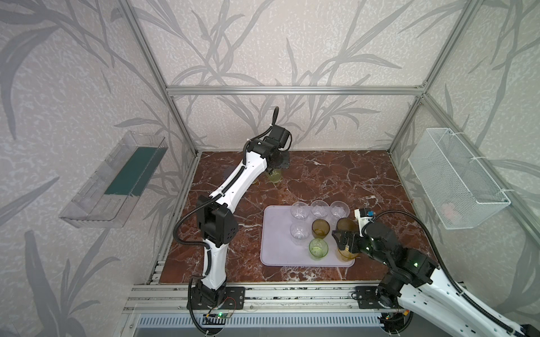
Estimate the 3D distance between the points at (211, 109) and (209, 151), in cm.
28.5
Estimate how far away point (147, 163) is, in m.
0.685
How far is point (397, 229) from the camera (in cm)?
93.1
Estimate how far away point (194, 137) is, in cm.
120.3
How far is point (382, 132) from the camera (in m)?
1.198
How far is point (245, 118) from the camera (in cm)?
110.8
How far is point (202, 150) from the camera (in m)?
1.275
